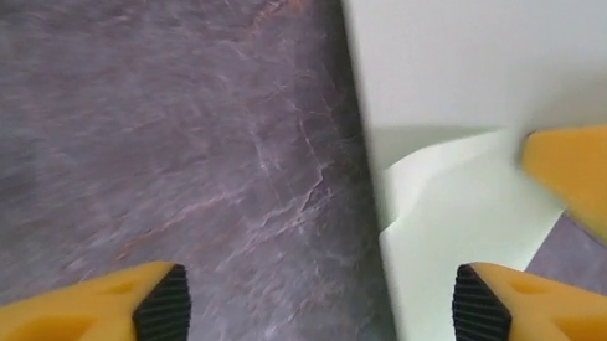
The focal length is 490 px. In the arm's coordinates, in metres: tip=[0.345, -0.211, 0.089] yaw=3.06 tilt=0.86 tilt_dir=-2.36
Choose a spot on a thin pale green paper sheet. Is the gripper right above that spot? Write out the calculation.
Thin pale green paper sheet: at (484, 34)
Where the gripper would land: (175, 244)
Gap right in the picture ≈ 0.102 m
Gap up in the picture ≈ 0.076 m
Picture right, in the arm's axes = (cos(yaw), sin(yaw)) = (cos(3.06), sin(3.06)) = (-0.997, 0.082)
Picture up, in the arm's axes = (-sin(yaw), cos(yaw)) = (-0.082, -0.997)
Move = gap right × picture right + gap up × picture up = 0.102 × (-0.997, 0.082) + 0.076 × (-0.082, -0.997) = (-0.108, -0.067) m
Goal = tip + move = (0.345, -0.211) + (-0.108, -0.067) = (0.237, -0.278) m
Distance to move = √((-0.108)² + (-0.067)²) = 0.127 m
Lined up (within 0.02 m)? 0.127 ≥ 0.02, so no
